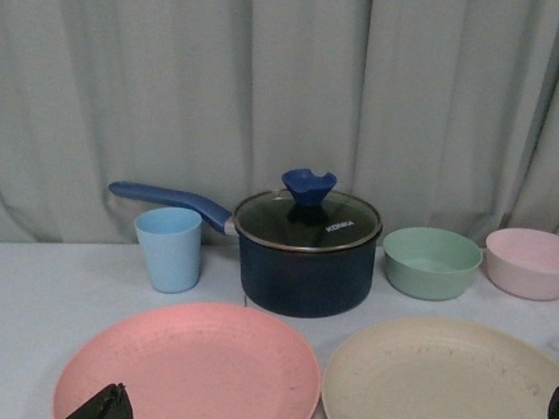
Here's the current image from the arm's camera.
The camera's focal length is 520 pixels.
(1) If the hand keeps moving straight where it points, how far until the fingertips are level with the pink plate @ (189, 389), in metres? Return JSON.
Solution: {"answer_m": 0.277}
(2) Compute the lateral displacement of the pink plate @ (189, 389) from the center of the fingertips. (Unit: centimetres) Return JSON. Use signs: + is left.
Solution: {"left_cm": 9.1}
